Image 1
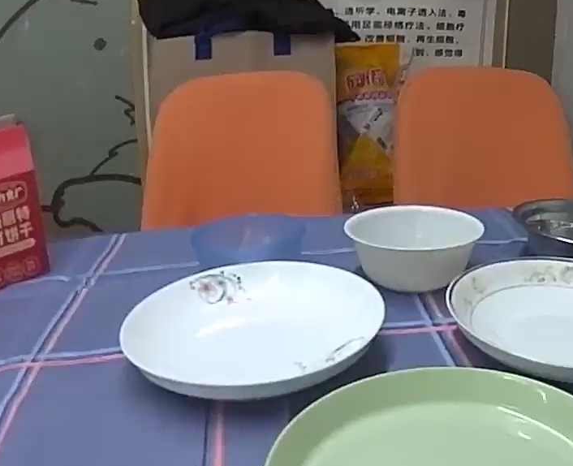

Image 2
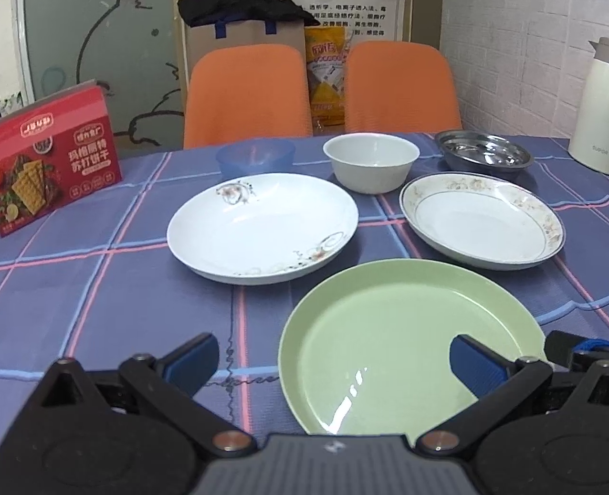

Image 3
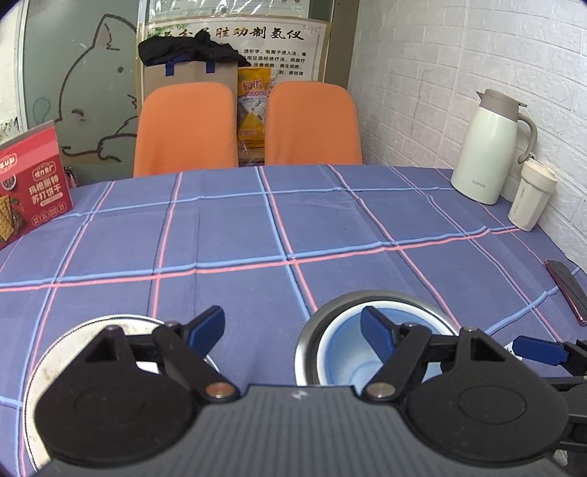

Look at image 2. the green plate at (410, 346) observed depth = 23.4 cm
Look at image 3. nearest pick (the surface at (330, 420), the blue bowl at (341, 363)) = The surface at (330, 420)
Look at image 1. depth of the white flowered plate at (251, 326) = 44.8 cm
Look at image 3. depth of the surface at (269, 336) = 23.6 cm
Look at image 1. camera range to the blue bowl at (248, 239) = 55.2 cm
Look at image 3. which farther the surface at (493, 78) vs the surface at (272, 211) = The surface at (493, 78)
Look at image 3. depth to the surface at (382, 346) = 11.2 cm
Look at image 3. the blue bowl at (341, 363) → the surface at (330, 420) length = 17.0 cm
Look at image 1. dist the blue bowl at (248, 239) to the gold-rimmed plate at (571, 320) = 28.9 cm
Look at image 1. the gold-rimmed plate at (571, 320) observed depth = 41.5 cm
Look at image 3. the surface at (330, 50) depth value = 116.0 cm
